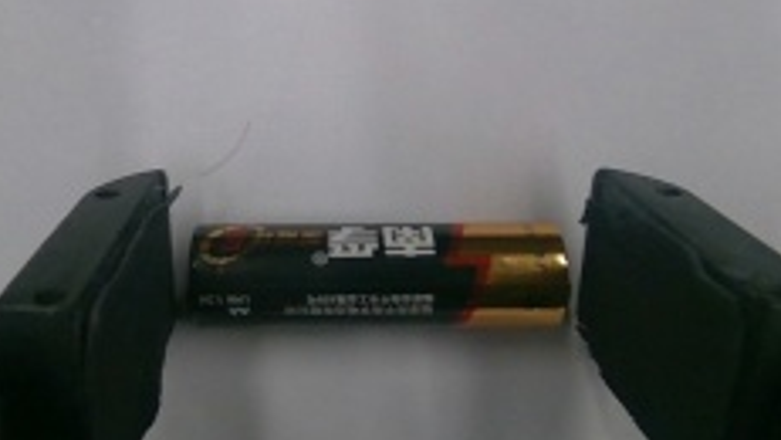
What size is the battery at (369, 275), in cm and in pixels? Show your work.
True span ~ 4.8 cm
Opposite edges: (191, 275), (566, 275)
Apparent span = 566 - 191 = 375 px
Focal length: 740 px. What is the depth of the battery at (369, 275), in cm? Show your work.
Depth = focal length * true span / apparent span = 740 * 4.8 / 375 = 9.5 cm
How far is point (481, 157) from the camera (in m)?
0.11
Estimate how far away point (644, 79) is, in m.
0.11
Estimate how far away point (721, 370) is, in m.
0.07
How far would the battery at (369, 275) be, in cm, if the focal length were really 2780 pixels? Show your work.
Depth = focal length * true span / apparent span = 2780 * 4.8 / 375 = 35.6 cm
